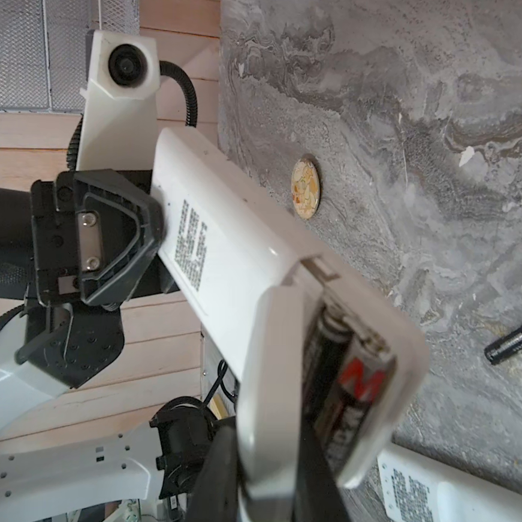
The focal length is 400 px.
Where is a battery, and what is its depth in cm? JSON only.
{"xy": [367, 361], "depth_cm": 9.4}
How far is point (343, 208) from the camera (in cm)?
35.9
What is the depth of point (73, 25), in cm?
56.3
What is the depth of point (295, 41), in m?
0.422
